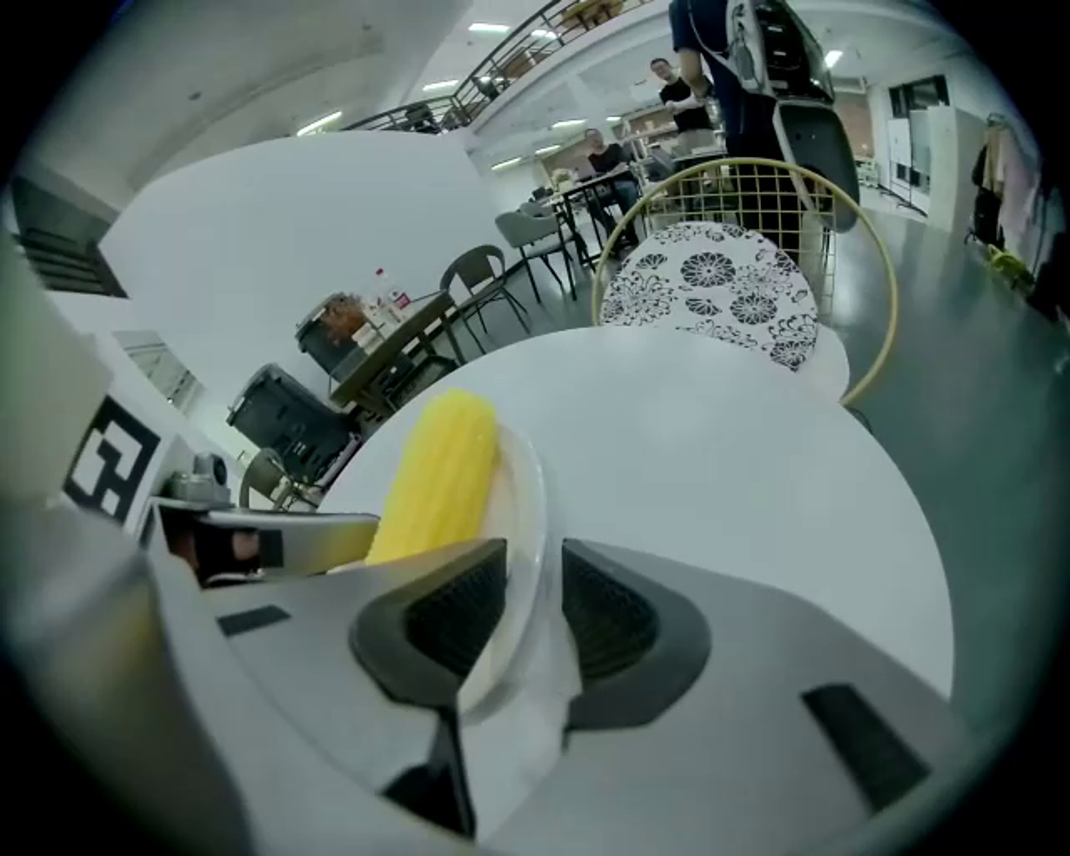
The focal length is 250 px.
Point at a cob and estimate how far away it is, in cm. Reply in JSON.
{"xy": [437, 504], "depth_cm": 12.5}
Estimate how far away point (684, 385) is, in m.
0.141
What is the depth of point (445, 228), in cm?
224.8
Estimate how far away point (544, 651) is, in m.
0.095
